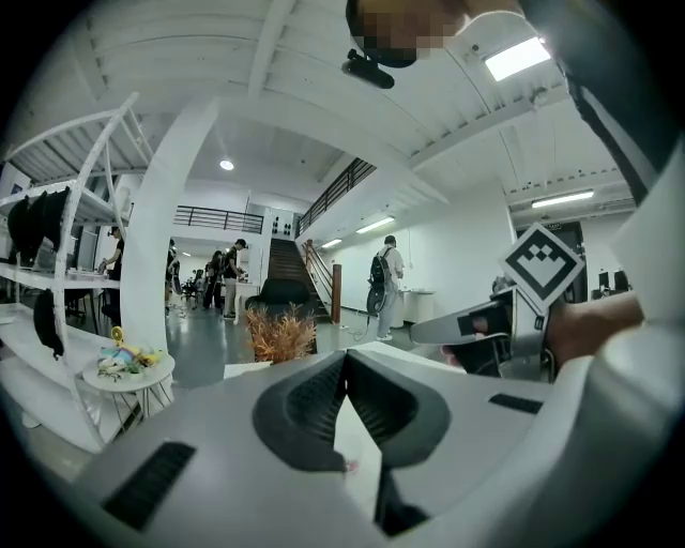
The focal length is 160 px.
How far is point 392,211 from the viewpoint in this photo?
11.623ft

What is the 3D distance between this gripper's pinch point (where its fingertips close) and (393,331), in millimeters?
2980

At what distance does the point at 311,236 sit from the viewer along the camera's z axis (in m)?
5.193

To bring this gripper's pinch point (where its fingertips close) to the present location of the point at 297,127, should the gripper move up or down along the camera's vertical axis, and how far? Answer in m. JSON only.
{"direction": "up", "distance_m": 1.484}

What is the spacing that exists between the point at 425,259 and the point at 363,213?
1782 millimetres

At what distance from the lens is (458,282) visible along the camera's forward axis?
96.14 inches

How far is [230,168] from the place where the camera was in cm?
442.5

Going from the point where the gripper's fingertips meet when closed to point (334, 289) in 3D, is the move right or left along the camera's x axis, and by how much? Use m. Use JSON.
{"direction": "left", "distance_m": 0.224}

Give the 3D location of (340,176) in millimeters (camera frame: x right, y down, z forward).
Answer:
(-95, -2472, 3769)

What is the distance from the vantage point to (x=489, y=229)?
2.021m

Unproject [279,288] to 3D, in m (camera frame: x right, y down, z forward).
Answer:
(-0.444, 0.109, 1.061)

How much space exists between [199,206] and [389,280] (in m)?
6.880

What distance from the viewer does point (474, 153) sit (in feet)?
4.973

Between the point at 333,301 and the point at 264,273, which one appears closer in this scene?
the point at 264,273

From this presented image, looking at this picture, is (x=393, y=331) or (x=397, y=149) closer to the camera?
(x=397, y=149)

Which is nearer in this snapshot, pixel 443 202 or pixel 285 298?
pixel 285 298

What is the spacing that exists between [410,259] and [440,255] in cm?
67.2

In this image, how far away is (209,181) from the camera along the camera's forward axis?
15.014 feet

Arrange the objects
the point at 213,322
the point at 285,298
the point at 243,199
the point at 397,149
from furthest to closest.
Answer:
1. the point at 243,199
2. the point at 213,322
3. the point at 397,149
4. the point at 285,298

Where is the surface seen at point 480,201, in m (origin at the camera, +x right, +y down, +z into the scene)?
(2.277, -1.195, 2.119)

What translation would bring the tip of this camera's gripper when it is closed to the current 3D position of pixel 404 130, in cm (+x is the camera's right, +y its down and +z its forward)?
(67.5, -169.8, 132.9)

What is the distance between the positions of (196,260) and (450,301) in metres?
7.409

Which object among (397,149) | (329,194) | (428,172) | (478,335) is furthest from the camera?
(329,194)

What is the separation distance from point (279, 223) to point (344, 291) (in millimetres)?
3827

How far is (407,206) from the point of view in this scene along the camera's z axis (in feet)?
10.578

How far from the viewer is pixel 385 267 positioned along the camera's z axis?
238.9 centimetres

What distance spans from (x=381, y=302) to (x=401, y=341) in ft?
2.241
